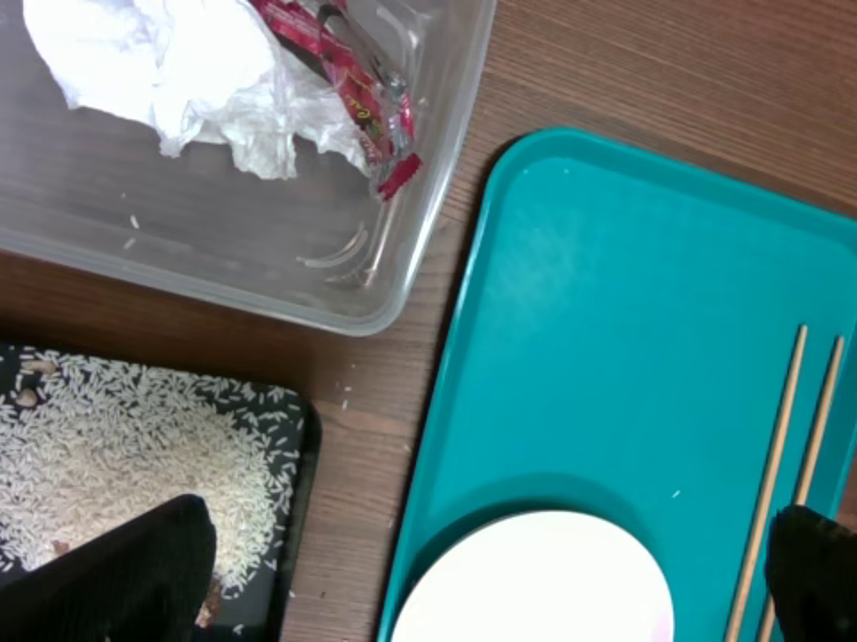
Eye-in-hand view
Check: the teal plastic tray at pixel 647,279 lies to the left of the end effector?
A. No B. Yes
Answer: A
Measured only along the gripper's pointing direction, how far away from the fingertips is the teal plastic tray at pixel 647,279?
A. 27.9 centimeters B. 18.9 centimeters C. 8.7 centimeters D. 12.8 centimeters
Answer: A
